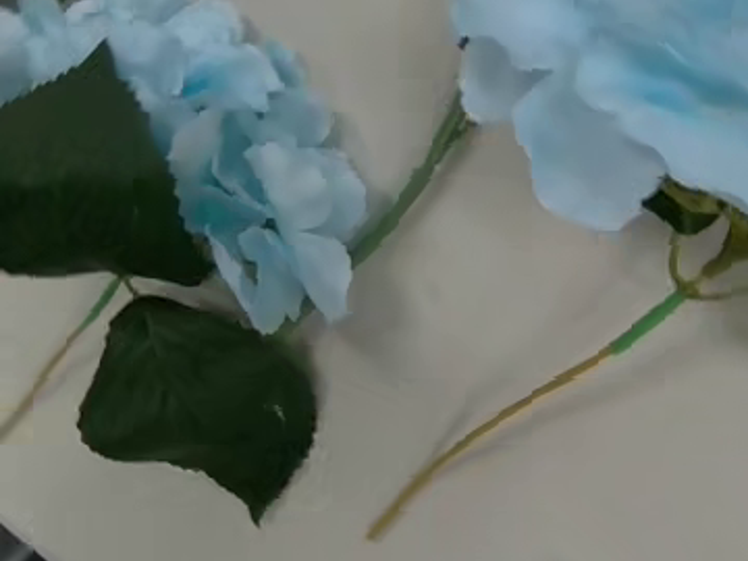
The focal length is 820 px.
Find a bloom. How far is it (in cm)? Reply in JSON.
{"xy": [248, 154], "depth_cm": 25.6}
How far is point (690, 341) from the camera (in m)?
0.253
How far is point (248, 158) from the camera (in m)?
0.257
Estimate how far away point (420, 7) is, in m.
0.269
